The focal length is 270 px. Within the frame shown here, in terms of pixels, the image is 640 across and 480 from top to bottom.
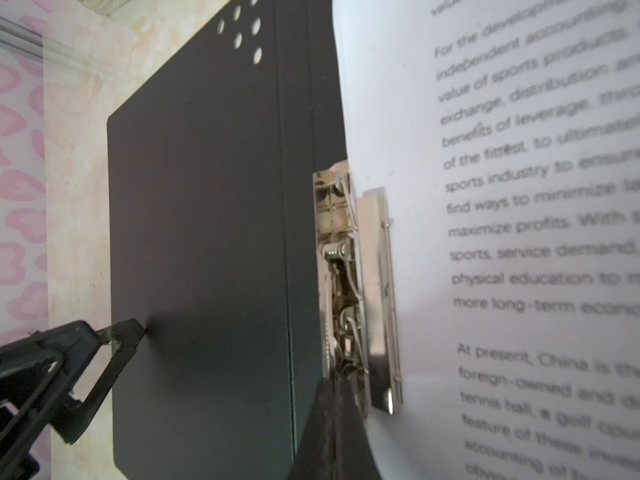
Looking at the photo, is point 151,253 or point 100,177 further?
point 100,177

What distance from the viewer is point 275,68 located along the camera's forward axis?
4.91 inches

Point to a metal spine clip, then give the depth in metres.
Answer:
(352, 270), 0.096 metres

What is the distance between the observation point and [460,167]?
0.076 meters

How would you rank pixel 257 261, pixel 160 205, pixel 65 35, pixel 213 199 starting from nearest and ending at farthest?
pixel 257 261 < pixel 213 199 < pixel 160 205 < pixel 65 35

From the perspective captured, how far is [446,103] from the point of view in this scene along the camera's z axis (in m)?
0.080

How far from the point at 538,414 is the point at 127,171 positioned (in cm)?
27.1

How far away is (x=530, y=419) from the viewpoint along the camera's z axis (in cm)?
6.3

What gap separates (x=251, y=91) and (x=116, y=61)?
0.193 metres

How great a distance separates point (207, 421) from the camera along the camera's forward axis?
0.492 ft

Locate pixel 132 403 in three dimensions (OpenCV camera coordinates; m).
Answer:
(-0.136, 0.112, 0.203)

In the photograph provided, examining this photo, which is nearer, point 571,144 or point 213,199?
point 571,144

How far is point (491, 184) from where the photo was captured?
7.0 cm

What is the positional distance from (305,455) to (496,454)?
1.96 inches

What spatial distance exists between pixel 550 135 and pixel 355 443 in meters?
0.084

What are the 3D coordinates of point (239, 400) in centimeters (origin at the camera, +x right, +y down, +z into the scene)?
(-3.8, 7.3, 13.2)

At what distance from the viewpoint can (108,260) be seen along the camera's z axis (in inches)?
9.67

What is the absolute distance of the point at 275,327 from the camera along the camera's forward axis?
11.9 centimetres
